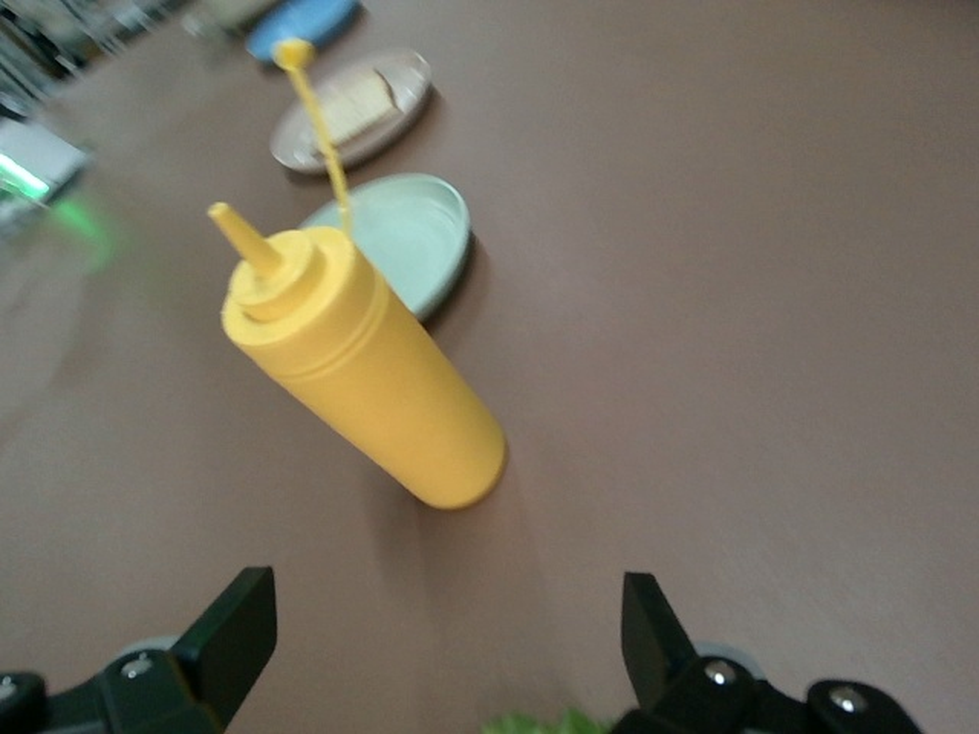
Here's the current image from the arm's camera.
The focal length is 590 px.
**Question:** In the image, which vertical direction moves the gripper toward the mint-green plate @ (409, 214)?
**Answer:** up

**Question:** Does the yellow bottle lie within 0.07 m of the gripper's fingertips in a direct line?
**Answer:** no

**Question:** So to get the mint-green plate @ (409, 214) to the yellow bottle, are we moving it closer to the camera or farther from the camera?
**Answer:** closer

**Question:** which way do i move the gripper sideways to line up with the mint-green plate @ (409, 214)?
**Answer:** left

